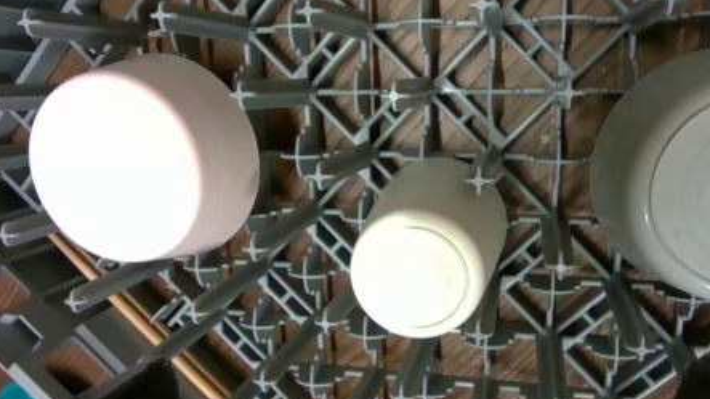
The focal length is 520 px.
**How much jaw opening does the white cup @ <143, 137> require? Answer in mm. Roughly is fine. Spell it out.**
One hundred eleven millimetres

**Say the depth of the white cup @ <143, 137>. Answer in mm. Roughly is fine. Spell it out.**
Two hundred fifty-three millimetres

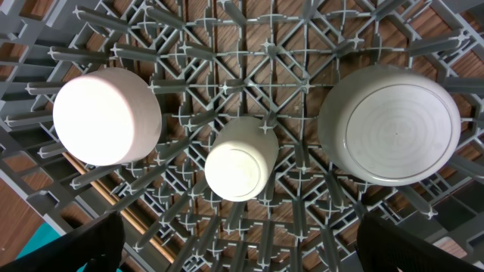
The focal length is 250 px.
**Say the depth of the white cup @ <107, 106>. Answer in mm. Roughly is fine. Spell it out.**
Two hundred fifty-three millimetres

